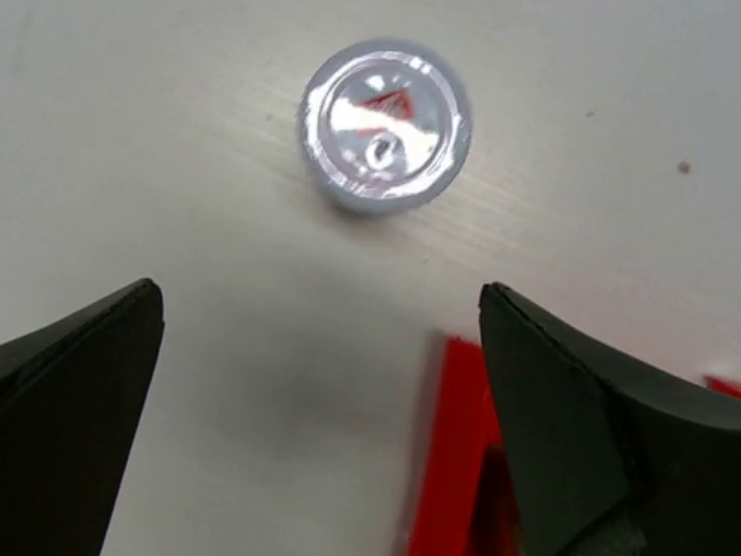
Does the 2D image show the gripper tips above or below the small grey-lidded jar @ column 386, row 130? The gripper tips appear below the small grey-lidded jar @ column 386, row 130 in the 2D image.
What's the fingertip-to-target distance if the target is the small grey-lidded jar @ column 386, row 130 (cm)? Close to 7.7 cm.
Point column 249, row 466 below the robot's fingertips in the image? Yes.
